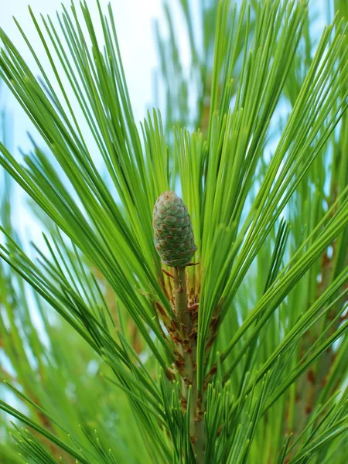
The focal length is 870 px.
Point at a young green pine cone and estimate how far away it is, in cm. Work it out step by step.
Pixel: (172, 230)
Opposite edges: (166, 192), (179, 265)
Size in the image = √((179 - 166)² + (265 - 192)²) = 74 px
Actual size ≈ 2.8 cm
Distance from the camera = focal length × actual size / size in the image = 870 × 2.8 / 74 = 32.9 cm
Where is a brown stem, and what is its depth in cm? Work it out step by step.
Pixel: (189, 363)
Opposite edges: (179, 267), (200, 462)
Size in the image = √((200 - 179)² + (462 - 267)²) = 196 px
Actual size ≈ 8.0 cm
Distance from the camera = focal length × actual size / size in the image = 870 × 8.0 / 196 = 35.5 cm
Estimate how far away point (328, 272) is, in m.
0.448
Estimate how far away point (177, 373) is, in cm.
35.4
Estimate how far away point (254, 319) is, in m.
0.332
